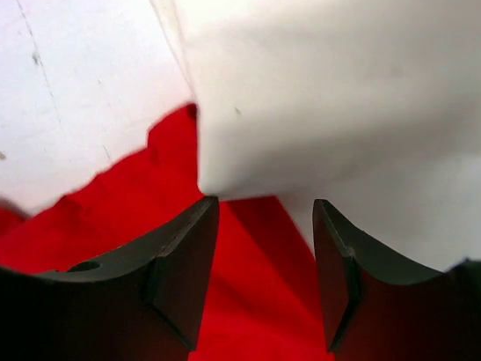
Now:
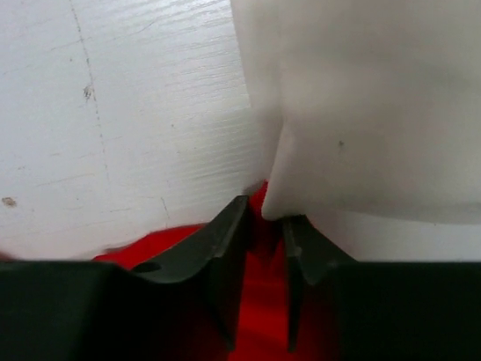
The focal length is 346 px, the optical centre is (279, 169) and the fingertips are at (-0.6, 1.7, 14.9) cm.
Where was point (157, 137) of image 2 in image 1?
[91, 93]
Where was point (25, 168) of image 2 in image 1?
[5, 126]
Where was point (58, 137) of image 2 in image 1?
[23, 99]
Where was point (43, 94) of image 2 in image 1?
[7, 63]
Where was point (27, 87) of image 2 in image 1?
out of view
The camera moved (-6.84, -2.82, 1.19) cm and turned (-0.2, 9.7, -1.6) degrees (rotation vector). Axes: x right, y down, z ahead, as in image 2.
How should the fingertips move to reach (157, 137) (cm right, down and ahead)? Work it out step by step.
Match in image 1: (91, 93)
Lens distortion: small
With the camera's turn undone = (91, 93) rotated by (0.2, -9.7, 1.6) degrees = (9, 76)
Disparity in x = 9 − 157 = -148 px
Pixels from centre = 9 − 279 = -270 px
Depth = (focal length × move right − pixels from centre × move ahead) / disparity = (346 × (-6.84) − (-270) × 1.19) / (-148) = (-2366.64 − (-321.3)) / (-148) = -2045.34 / (-148) = 13.8 cm
Right of the camera = (x − centre x) × depth / focal length = (157 − 279) × 13.8 / 346 = -4.9 cm
Down from the camera = (y − centre y) × depth / focal length = (137 − 169) × 13.8 / 346 = -1.3 cm
Offset = (right, down, depth) − fingertips = (-4.9, -1.3, 13.8) − (-0.6, 1.7, 14.9) = (-4.3, -3.0, -1.1) cm
Would closing now pinch that exact spot? no
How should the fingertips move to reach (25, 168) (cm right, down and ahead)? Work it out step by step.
Match in image 1: (5, 126)
Lens distortion: small
With the camera's turn undone = (5, 126) rotated by (0.2, -9.7, 1.6) degrees = (-105, 107)
Disparity in x = -105 − 25 = -130 px
Pixels from centre = -105 − 279 = -384 px
Depth = (focal length × move right − pixels from centre × move ahead) / disparity = (346 × (-6.84) − (-384) × 1.19) / (-130) = (-2366.64 − (-456.96)) / (-130) = -1909.68 / (-130) = 14.7 cm
Right of the camera ≈ -11.0 cm
Down from the camera ≈ -0.1 cm
Offset = (right, down, depth) − fingertips = (-11.0, -0.1, 14.7) − (-0.6, 1.7, 14.9) = (-10.4, -1.8, -0.2) cm
Would closing now pinch that exact spot? no
